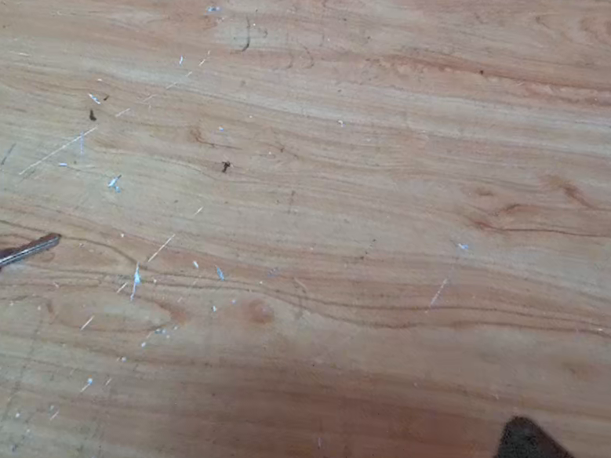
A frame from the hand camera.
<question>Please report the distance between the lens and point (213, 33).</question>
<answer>The depth is 268mm.</answer>
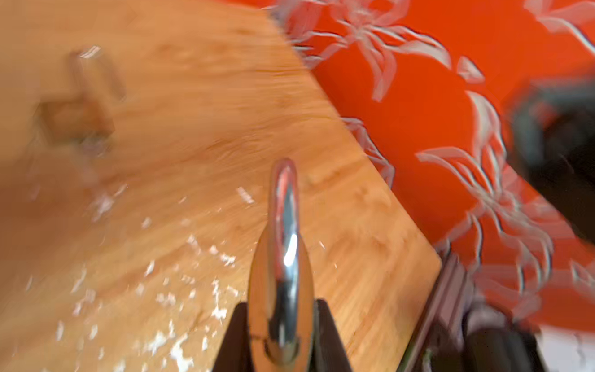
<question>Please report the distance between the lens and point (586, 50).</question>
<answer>The depth is 519mm.</answer>
